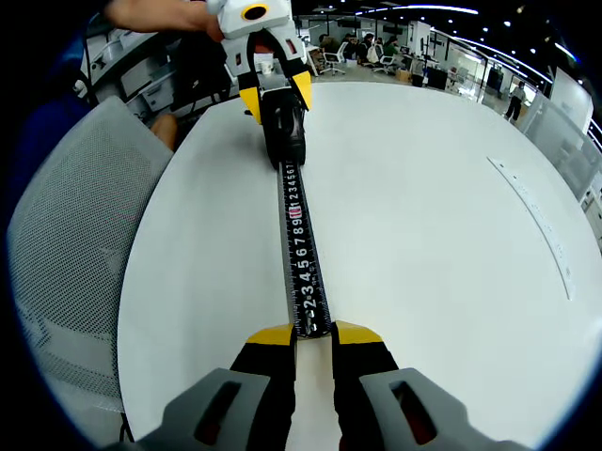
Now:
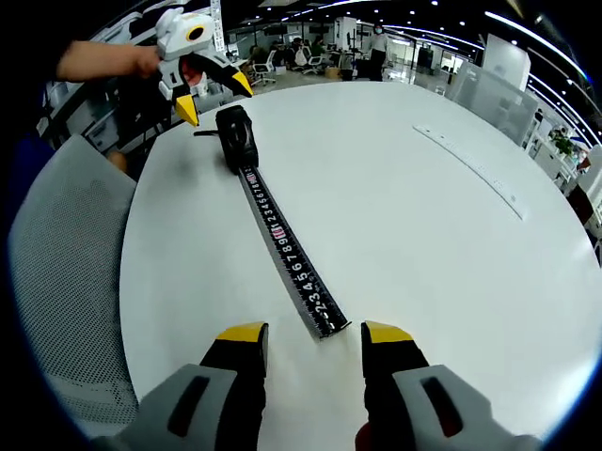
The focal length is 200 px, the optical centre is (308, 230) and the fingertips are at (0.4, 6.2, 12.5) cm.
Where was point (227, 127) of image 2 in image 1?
[271, 111]
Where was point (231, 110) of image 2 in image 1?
[283, 93]
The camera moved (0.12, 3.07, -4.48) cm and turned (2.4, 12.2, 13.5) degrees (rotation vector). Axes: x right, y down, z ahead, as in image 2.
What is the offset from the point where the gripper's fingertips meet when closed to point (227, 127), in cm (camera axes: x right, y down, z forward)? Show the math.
Same point in image 1: (271, 111)
Lens distortion: too large to triangulate
Depth by eye ≈ 21.8 cm
Right of the camera ≈ -10.4 cm
Down from the camera ≈ -13.3 cm
From the fingertips = (right, down, depth) - fingertips = (-10.4, -13.3, 21.8) - (0.4, 6.2, 12.5) = (-10.8, -19.5, 9.3) cm
Between the fingers? no
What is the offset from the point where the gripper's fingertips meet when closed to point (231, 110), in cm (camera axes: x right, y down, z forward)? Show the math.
Same point in image 1: (283, 93)
Lens distortion: too large to triangulate
Depth by eye ≈ 22.1 cm
Right of the camera ≈ -10.3 cm
Down from the camera ≈ -16.2 cm
From the fingertips = (right, down, depth) - fingertips = (-10.3, -16.2, 22.1) - (0.4, 6.2, 12.5) = (-10.7, -22.4, 9.6) cm
Between the fingers? no
